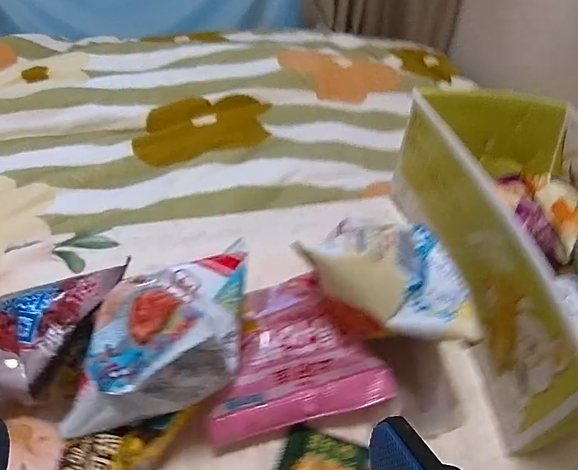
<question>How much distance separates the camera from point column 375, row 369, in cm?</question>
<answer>27.0 cm</answer>
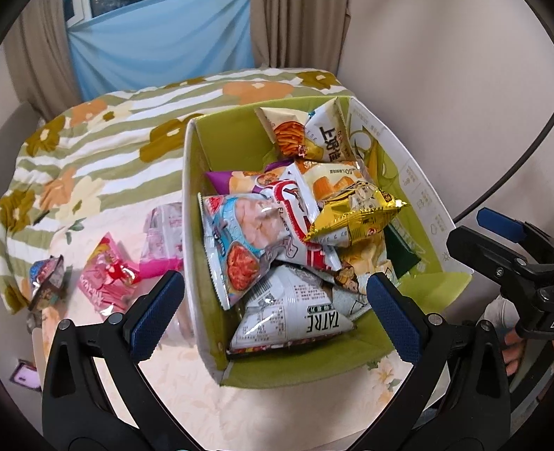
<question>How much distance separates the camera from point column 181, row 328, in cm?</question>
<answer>21.6 cm</answer>
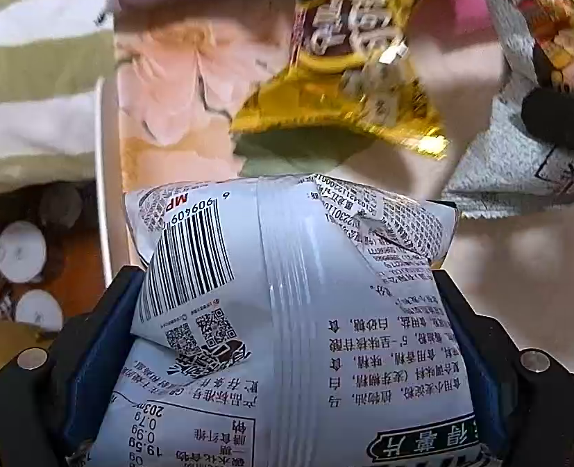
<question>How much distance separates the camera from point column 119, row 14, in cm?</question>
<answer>19.7 cm</answer>
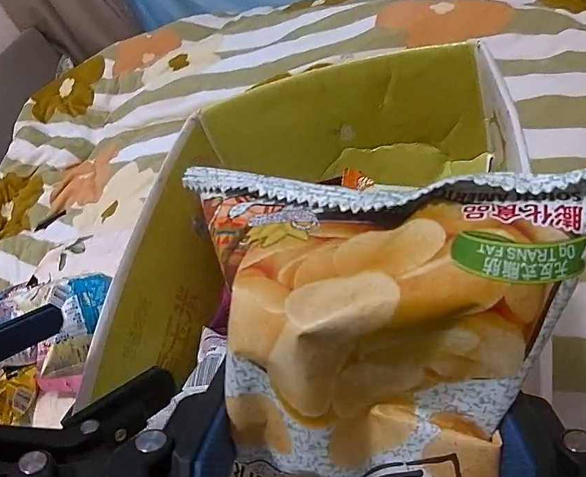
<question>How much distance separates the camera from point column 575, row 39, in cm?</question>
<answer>62.8 cm</answer>
